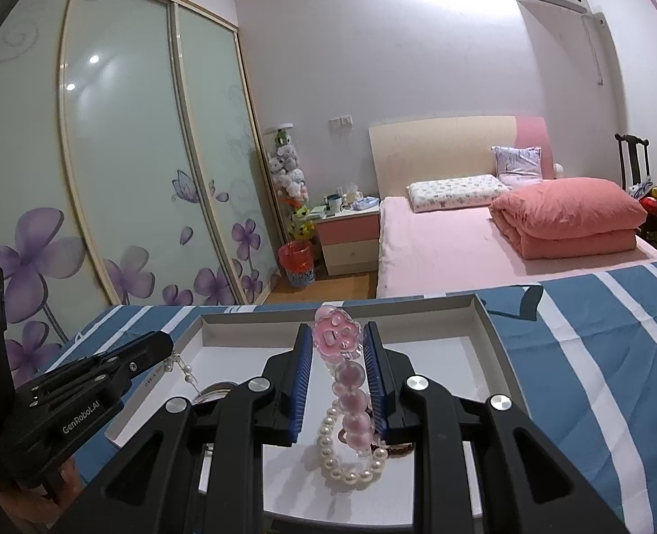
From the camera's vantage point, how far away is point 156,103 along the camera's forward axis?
1.048 m

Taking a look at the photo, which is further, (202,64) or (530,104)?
(530,104)

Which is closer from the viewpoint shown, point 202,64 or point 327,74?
point 202,64

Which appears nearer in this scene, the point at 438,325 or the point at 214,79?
the point at 438,325

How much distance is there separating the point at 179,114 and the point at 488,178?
2.038 m

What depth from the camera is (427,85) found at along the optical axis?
5.446 feet

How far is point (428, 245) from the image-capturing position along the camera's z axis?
3.921ft

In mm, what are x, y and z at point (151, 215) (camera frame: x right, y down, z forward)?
(-828, -235, 1086)

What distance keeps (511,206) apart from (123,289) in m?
1.662

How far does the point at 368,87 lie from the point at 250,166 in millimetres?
1091

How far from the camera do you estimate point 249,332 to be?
1.033 feet

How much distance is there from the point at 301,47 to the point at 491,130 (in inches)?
64.01

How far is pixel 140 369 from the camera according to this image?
12.7cm

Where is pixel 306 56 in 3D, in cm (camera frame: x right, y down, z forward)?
(-19.1, -166.3, 172.8)

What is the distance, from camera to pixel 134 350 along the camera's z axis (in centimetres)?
13.1

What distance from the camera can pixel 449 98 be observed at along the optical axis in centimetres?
166.4

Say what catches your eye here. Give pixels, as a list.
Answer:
- pink bead bracelet (350, 392)
- pearl bracelet (343, 459)

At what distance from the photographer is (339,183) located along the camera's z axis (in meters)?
2.140
